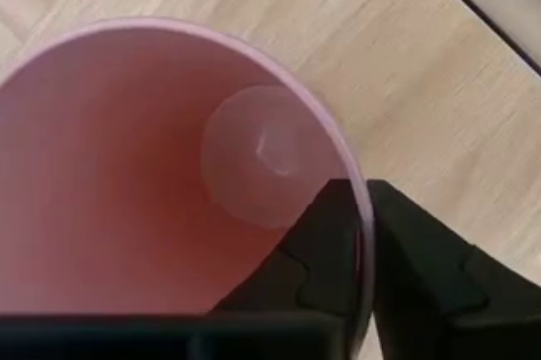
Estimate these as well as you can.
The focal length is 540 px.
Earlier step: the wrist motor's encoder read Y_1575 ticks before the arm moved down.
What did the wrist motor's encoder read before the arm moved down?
Y_1575 ticks
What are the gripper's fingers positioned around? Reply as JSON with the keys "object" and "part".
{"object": "pink cup", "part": "rim"}
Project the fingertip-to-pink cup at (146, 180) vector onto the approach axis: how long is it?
4.3cm.
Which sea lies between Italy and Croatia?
The Adriatic Sea
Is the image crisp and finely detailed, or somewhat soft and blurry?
Somewhat soft and blurry
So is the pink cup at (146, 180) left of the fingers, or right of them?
Left.
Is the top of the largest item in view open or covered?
Open
